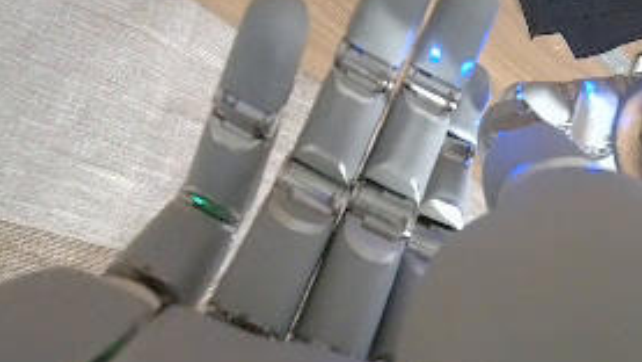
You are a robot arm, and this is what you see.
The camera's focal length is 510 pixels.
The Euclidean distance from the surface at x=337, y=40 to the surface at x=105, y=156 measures 233 mm.
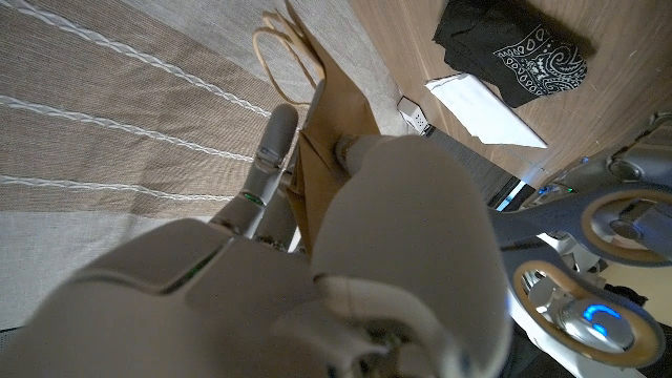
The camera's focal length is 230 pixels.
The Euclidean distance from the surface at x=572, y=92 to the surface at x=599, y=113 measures 42 mm.
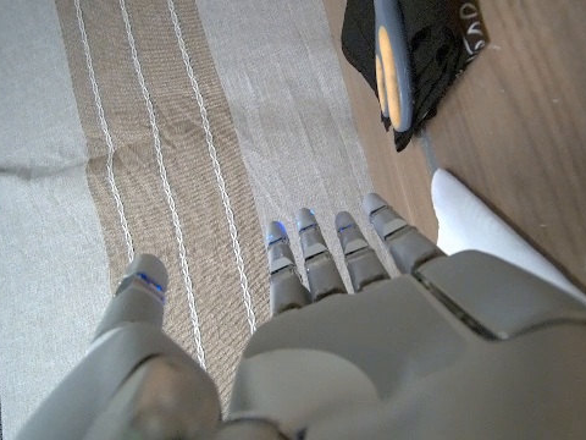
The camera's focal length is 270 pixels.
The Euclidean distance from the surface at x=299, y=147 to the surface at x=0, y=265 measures 647 mm.
